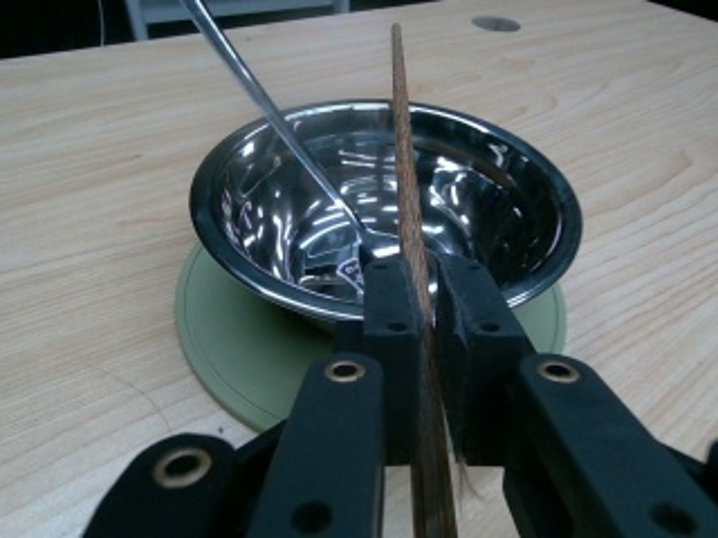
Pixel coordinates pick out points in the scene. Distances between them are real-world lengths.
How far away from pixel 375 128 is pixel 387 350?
164 millimetres

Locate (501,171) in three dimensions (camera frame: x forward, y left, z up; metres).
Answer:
(0.203, -0.060, 0.041)

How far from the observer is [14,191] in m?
0.247

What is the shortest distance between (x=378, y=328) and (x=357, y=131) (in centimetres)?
16.0

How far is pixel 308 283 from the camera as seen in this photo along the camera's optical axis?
193 mm

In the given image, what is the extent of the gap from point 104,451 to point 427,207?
15.3cm

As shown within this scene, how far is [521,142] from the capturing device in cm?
20.2

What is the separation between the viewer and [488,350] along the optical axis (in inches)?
2.99

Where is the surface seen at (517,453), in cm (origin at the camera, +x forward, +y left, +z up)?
(7.3, -2.4, -2.8)

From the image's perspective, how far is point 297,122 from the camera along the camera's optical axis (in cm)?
21.0

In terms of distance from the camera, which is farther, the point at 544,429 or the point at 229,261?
the point at 229,261

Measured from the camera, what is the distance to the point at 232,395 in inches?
6.50

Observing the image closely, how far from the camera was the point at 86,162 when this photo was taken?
0.269 meters

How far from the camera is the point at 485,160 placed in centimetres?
20.8

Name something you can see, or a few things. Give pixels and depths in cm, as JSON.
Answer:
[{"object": "mat", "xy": [234, 337], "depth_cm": 18.2}, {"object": "rod", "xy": [277, 124], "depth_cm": 20.3}, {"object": "stick", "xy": [409, 193], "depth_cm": 15.1}, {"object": "bowl", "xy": [481, 214], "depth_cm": 20.6}]

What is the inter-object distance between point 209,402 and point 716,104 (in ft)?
1.396

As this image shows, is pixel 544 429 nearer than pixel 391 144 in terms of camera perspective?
Yes

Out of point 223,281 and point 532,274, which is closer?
point 532,274
